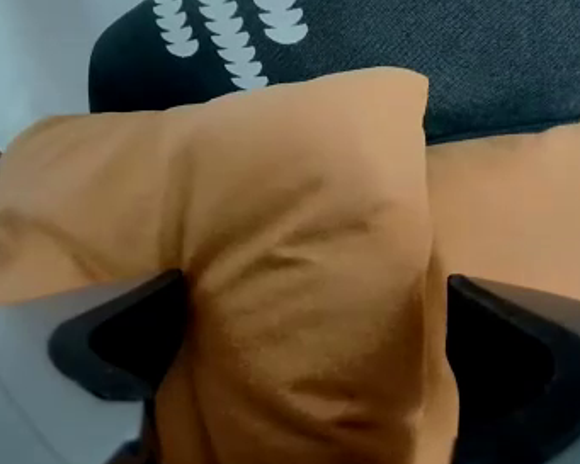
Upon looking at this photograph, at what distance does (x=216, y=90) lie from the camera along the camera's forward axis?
11.04 inches

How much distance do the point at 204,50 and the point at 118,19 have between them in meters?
0.181

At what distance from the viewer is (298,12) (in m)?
0.191

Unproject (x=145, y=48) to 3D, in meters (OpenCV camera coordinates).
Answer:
(-0.195, -0.223, 0.252)

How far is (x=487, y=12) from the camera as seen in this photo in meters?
0.143

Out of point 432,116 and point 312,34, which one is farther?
point 432,116

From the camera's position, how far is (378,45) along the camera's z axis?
19.8cm

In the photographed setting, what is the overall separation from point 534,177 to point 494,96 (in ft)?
0.468

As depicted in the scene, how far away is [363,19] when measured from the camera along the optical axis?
0.182 metres

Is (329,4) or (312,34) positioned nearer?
(329,4)

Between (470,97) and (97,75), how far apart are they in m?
0.518

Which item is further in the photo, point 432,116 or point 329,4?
point 432,116

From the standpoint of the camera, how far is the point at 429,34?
0.580ft

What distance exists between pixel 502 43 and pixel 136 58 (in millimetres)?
443

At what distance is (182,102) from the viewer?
0.303 meters

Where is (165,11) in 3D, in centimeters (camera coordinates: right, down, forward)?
(-15.6, -24.8, 21.4)

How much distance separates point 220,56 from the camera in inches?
9.61

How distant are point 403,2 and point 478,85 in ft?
0.402

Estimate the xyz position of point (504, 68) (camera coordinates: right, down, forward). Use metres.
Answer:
(0.226, -0.155, 0.179)

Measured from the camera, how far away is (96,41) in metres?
0.279

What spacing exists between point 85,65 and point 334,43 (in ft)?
1.561
